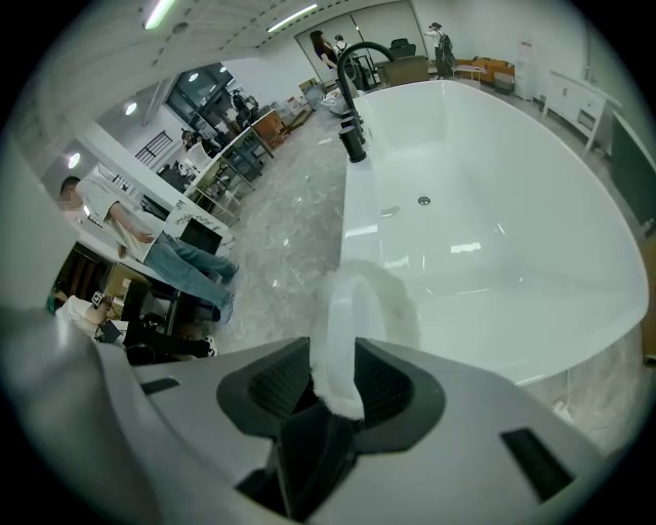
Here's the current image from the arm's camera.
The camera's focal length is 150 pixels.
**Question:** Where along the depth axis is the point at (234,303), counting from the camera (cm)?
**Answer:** 129.1 cm.

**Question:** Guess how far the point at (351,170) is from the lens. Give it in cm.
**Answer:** 37.5 cm.

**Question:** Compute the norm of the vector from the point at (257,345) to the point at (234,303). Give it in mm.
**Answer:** 539 mm.

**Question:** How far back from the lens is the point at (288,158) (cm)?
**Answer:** 228.2 cm.

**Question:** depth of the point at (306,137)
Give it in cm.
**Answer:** 243.4 cm.

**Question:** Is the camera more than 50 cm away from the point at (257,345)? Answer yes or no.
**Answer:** Yes.

